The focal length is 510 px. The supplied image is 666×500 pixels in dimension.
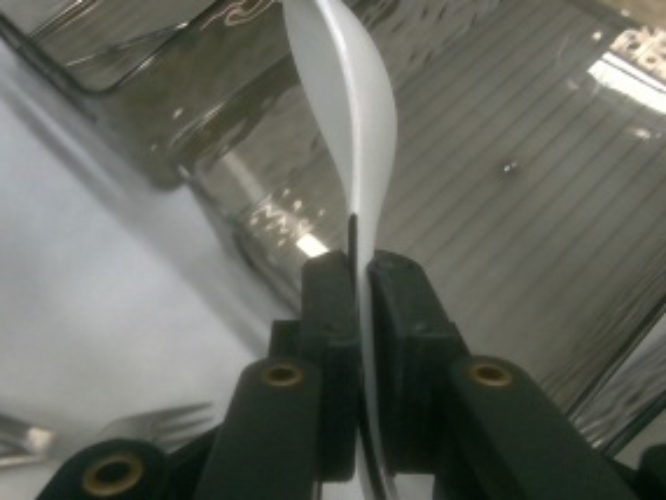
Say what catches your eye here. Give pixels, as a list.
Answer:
- white spoon [347,106]

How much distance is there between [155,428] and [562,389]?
170 mm

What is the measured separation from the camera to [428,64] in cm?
28.3

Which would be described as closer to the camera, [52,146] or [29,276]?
[29,276]

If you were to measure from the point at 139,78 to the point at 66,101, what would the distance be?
11.7 cm

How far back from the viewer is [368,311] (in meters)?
0.092

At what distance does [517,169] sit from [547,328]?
0.265ft

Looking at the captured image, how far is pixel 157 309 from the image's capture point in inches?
9.21

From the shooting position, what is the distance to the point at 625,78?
0.906 feet

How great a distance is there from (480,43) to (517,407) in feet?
0.885

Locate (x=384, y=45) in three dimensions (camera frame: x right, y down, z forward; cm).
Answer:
(2.4, -9.5, 23.9)

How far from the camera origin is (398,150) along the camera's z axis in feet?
0.859

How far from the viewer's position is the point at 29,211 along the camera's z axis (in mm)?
257

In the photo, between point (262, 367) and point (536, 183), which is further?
point (536, 183)

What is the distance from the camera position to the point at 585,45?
286 mm

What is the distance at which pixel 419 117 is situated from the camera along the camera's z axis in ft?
0.885

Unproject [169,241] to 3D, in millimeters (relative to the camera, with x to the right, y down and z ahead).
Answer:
(-81, -4, 248)

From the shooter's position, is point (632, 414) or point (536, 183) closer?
point (632, 414)
